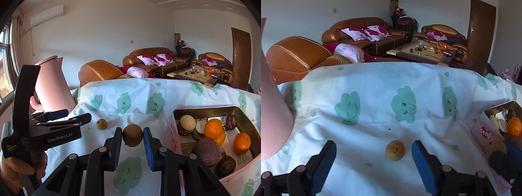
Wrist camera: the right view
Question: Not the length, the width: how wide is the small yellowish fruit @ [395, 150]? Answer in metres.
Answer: 0.025 metres

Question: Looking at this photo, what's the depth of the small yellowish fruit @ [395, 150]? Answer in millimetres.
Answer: 154 millimetres

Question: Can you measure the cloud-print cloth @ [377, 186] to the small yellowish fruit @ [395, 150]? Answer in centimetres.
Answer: 5.0 centimetres

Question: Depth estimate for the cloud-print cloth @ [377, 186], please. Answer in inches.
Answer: 5.1 inches

